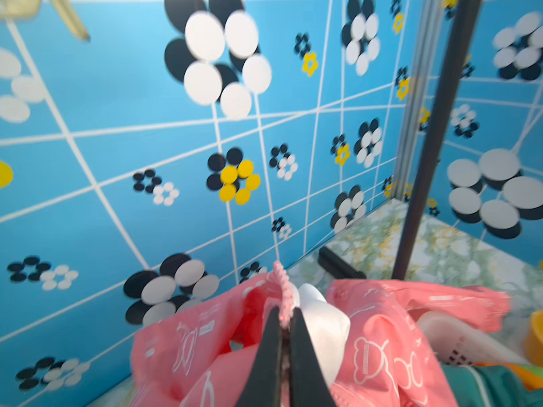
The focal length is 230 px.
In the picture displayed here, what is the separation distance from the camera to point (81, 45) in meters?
0.27

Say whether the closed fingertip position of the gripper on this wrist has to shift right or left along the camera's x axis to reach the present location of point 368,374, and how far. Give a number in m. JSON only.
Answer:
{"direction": "right", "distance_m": 0.073}

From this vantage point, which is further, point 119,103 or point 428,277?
point 428,277

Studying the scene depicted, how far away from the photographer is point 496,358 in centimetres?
32.0

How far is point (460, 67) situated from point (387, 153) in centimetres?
50.8

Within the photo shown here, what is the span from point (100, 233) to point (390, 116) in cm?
73.0

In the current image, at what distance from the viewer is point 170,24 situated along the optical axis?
300 millimetres

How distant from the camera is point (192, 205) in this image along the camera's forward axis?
0.43 m

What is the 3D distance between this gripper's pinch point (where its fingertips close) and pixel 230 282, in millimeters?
504

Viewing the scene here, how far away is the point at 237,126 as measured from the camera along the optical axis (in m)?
0.41

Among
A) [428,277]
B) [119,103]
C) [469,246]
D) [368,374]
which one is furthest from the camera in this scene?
[469,246]

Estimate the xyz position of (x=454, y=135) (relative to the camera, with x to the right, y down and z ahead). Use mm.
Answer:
(512, -178, 605)

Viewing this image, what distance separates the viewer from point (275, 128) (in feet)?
1.49

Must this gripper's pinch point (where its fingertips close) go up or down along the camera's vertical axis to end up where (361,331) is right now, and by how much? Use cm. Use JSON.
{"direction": "down", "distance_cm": 6.4}

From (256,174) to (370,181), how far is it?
44.0 centimetres

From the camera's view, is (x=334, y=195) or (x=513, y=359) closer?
(x=513, y=359)

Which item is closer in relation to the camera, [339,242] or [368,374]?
[368,374]

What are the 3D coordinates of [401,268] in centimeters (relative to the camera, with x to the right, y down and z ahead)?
(23.1, 10.6, 39.8)

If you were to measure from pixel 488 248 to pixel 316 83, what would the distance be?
592mm

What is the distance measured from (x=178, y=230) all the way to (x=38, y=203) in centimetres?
18.6

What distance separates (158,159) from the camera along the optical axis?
14.36 inches

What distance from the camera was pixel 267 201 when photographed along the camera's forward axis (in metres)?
0.53

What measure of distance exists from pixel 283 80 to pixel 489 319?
1.671 feet

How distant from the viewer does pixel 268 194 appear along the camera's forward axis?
1.700 ft

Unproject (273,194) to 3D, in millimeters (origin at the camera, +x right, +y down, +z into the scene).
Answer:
(6, -21, 526)

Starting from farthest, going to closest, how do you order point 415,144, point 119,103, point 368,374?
point 415,144
point 119,103
point 368,374

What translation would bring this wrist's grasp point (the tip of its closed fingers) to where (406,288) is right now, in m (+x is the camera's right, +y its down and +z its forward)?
(0.195, 0.072, 0.237)
